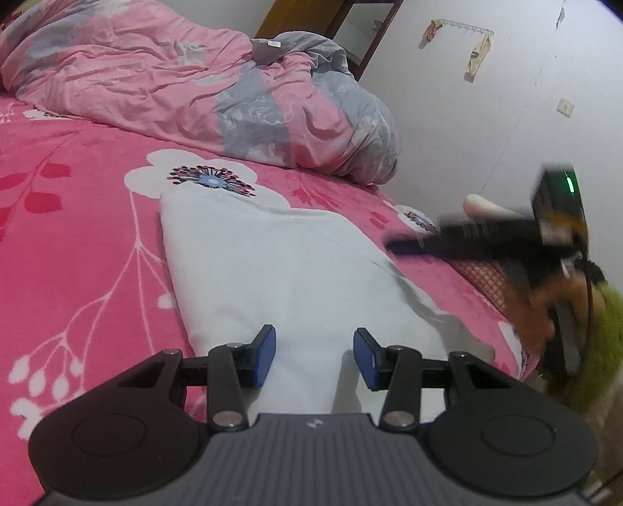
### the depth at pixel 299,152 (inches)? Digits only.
23.1

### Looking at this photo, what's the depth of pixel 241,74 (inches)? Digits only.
23.8

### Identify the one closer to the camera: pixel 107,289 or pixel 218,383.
pixel 218,383

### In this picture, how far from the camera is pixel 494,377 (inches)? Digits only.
2.9

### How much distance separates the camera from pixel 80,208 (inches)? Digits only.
8.0

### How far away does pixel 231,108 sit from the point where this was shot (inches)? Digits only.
19.9

